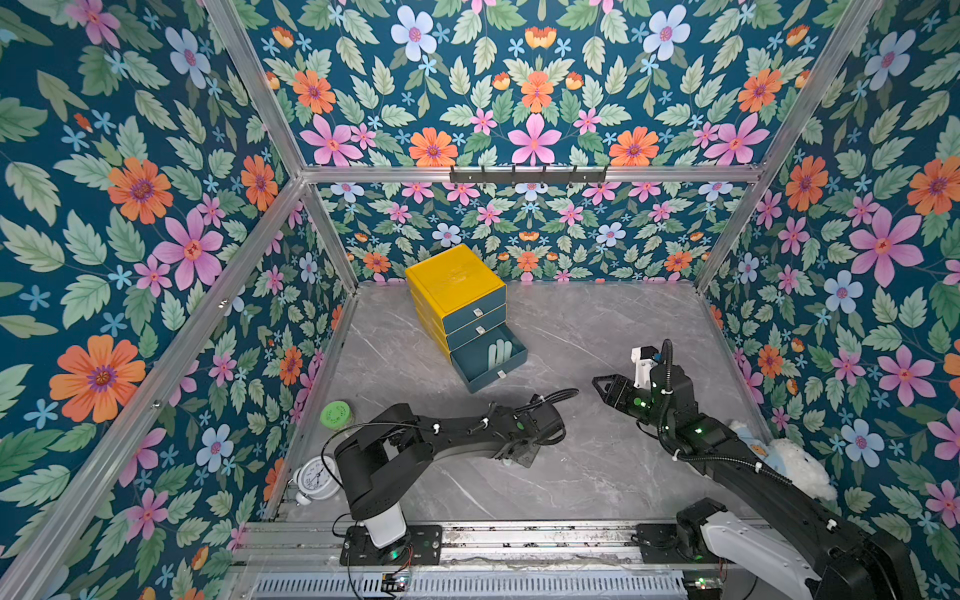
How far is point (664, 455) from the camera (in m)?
0.871
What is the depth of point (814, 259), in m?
0.818
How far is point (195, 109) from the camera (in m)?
0.658
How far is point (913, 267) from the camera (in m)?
0.617
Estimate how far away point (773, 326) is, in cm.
94.4
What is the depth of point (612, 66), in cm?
77.2
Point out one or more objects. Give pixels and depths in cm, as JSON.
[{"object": "yellow drawer cabinet", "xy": [447, 281], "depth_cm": 93.8}, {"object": "teal top drawer", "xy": [473, 311], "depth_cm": 90.5}, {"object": "green lid small jar", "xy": [337, 415], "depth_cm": 88.5}, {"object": "aluminium base rail", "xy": [596, 542], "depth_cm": 76.3}, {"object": "black hook rail", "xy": [483, 177], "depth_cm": 93.0}]
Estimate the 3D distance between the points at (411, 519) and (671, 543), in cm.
54.2
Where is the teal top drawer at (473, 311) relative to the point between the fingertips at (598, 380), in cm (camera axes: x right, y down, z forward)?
-28.8, -15.7, 8.1
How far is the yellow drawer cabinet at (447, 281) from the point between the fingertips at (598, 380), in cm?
44.3
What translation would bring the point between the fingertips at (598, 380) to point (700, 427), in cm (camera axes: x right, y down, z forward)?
11.4, 3.9, -22.1
